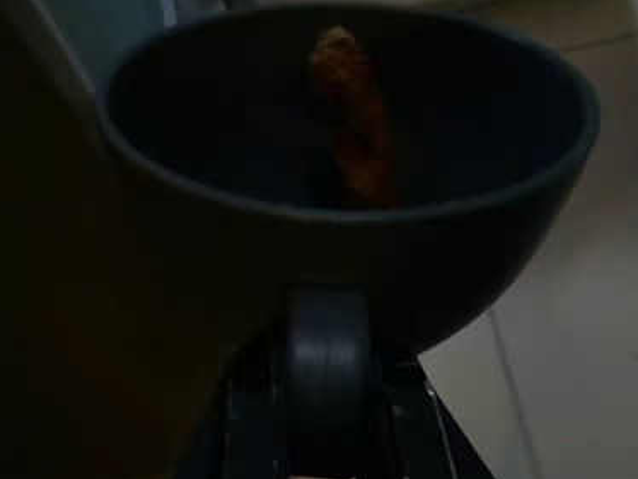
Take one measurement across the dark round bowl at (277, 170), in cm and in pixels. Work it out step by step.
True size ≈ 7.5 cm
Opposite edges: (111, 161), (569, 187)
Size in the image = √((569 - 111)² + (187 - 161)²) = 459 px
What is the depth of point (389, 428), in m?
0.08
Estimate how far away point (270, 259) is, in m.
0.10
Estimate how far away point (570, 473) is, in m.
0.65
